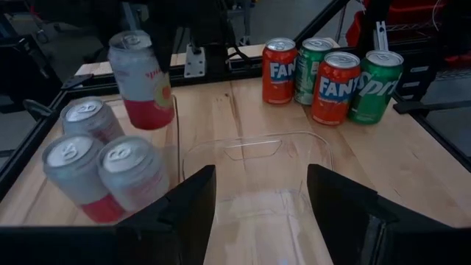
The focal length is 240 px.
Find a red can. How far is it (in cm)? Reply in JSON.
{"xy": [280, 51], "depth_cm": 42.3}
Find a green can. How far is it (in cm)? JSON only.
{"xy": [381, 62], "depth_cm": 36.9}
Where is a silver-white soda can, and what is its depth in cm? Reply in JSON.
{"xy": [131, 168], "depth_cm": 25.8}
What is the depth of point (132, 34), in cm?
27.6
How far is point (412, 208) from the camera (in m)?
0.33
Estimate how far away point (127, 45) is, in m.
0.26
